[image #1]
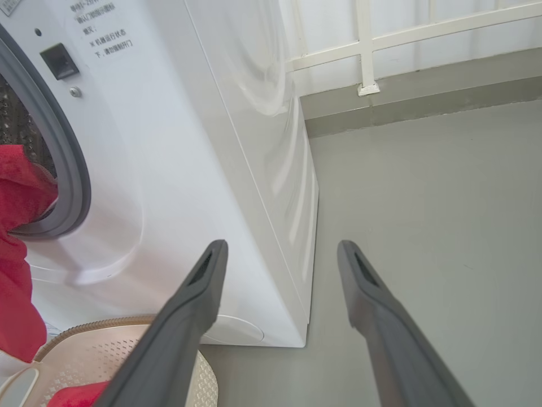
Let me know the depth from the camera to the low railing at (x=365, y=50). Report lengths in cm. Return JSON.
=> {"answer_cm": 86.4}
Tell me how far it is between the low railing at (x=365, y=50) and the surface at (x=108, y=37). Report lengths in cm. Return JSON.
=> {"answer_cm": 88.6}
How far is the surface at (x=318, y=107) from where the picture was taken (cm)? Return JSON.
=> {"answer_cm": 96.2}
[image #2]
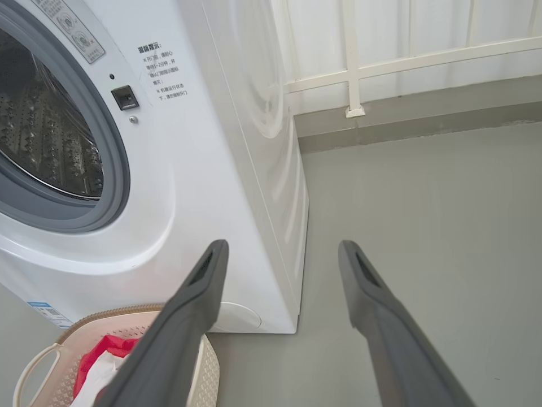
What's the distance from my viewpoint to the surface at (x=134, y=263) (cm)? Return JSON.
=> {"answer_cm": 42.8}
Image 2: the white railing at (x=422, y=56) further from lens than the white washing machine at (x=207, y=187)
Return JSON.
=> {"answer": true}
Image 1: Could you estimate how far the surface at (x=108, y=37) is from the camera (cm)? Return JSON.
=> {"answer_cm": 16.7}
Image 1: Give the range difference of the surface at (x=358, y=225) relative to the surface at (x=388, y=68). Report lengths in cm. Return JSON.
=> {"answer_cm": -40.3}
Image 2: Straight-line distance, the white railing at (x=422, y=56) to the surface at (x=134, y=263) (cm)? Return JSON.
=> {"answer_cm": 107.6}
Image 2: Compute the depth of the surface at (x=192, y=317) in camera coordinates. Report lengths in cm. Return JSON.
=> {"answer_cm": 7.4}
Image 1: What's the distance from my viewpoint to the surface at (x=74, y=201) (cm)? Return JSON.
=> {"answer_cm": 29.9}
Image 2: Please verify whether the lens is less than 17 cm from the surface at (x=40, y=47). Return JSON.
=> {"answer": false}
